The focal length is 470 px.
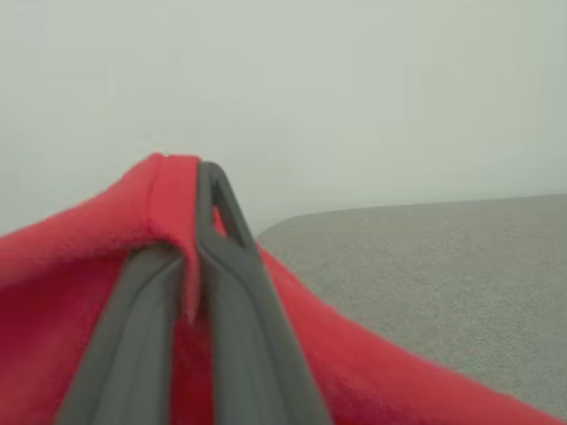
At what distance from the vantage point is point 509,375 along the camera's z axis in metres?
0.353

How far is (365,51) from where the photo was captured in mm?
581

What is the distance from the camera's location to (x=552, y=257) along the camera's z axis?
0.489 metres

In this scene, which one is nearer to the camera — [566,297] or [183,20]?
[566,297]

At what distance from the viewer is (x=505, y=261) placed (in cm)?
47.9

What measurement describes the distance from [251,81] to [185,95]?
0.266 ft

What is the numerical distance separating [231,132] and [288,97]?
0.268 feet

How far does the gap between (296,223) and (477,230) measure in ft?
0.583

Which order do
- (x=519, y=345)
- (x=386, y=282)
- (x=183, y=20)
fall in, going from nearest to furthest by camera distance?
(x=519, y=345), (x=386, y=282), (x=183, y=20)

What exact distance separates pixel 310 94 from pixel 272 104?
0.047 m

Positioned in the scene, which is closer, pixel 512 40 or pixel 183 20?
pixel 183 20

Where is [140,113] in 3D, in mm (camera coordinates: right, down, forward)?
(-171, -121, 557)

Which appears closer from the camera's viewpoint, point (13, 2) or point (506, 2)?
point (13, 2)

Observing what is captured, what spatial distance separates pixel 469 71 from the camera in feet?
2.035

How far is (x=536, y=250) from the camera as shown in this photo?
0.502 m

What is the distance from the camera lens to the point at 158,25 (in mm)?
514

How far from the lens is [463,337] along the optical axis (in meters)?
0.387

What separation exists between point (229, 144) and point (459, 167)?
301 mm

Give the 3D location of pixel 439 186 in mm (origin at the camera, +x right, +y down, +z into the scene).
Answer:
(200, -37, 689)

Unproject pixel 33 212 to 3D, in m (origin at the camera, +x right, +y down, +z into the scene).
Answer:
(-0.328, 0.003, 0.585)

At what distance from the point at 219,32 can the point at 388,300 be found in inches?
13.18

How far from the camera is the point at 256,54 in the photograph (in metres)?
0.555

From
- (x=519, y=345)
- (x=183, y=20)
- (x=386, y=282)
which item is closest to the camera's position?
(x=519, y=345)
